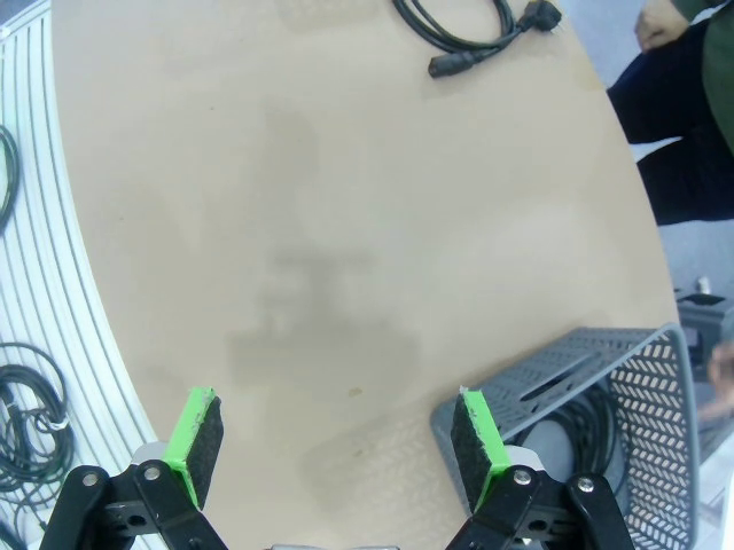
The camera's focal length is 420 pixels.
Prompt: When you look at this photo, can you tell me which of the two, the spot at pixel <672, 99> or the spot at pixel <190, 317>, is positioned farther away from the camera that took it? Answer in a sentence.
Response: Comparing the spot at pixel <672, 99> with the spot at pixel <190, 317>, the object at greater depth is the spot at pixel <672, 99>.

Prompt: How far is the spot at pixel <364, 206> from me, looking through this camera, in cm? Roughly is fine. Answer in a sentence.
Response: The spot at pixel <364, 206> has a depth from the camera of 37 cm.

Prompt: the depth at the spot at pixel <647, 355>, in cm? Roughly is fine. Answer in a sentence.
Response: From the look of it, the spot at pixel <647, 355> is 33 cm from the camera.

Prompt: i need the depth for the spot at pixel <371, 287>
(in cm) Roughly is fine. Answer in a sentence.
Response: The range from the camera to the spot at pixel <371, 287> is 37 cm.

